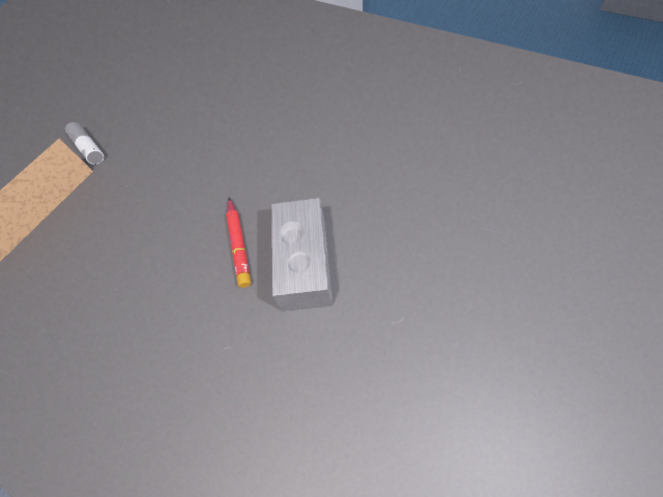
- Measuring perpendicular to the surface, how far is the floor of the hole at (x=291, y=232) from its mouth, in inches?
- Approx. 0.5 in.
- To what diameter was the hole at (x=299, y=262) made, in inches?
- Approx. 0.7 in.
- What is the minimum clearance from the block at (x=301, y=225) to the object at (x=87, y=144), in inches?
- Approx. 9.4 in.
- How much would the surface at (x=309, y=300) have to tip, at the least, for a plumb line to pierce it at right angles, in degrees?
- Approx. 90 degrees.
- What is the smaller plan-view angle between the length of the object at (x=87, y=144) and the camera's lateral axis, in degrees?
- Approx. 48 degrees.
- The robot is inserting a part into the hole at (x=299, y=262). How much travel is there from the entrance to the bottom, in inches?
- Approx. 0.2 in.
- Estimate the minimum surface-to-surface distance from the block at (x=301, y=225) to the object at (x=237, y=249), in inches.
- Approx. 1.1 in.
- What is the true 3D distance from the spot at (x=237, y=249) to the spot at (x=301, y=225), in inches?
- Approx. 2.8 in.
